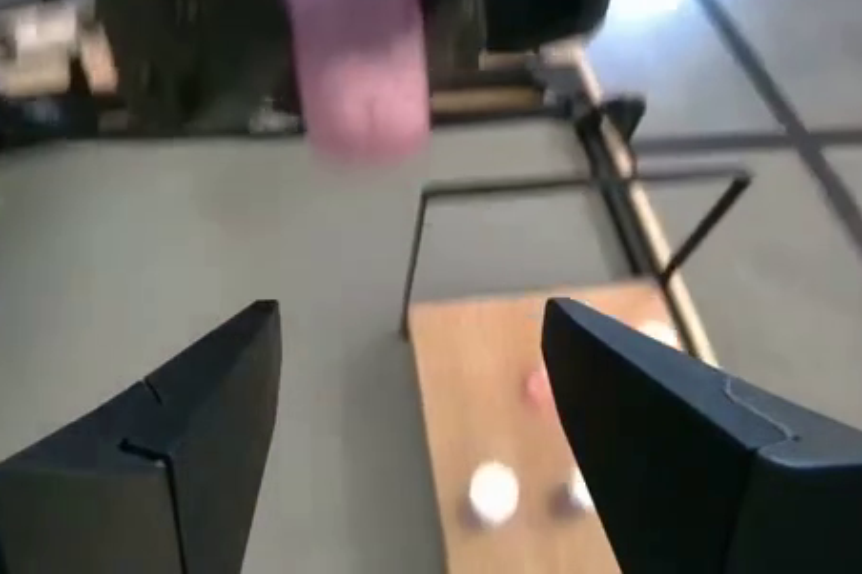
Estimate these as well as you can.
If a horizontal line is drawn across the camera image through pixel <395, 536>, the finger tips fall above it.
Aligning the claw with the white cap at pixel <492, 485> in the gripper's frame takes 0.057 metres right and 0.192 metres down.
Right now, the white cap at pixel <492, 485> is 0.263 metres from the gripper tips.
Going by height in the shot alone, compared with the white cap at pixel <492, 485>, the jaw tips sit higher.
